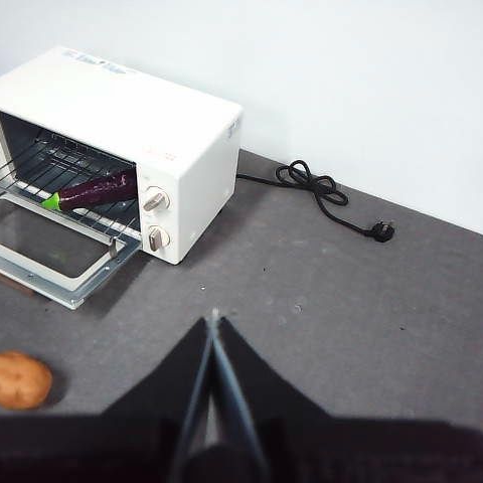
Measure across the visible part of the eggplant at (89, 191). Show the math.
Physical span ≈ 3.7 cm
Opposite edges: (86, 182), (94, 206)
Span in the image = √((94 - 86)² + (206 - 182)²) = 25 px
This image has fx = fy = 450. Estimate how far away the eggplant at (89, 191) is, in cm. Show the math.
Depth = focal length · physical span / span in the image = 450 · 3.7 / 25 = 66.6 cm
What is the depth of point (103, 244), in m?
0.76
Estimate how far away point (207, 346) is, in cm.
10.9
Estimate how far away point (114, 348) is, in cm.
62.8
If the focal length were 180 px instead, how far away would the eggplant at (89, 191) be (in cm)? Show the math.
Depth = focal length · physical span / span in the image = 180 · 3.7 / 25 = 26.6 cm
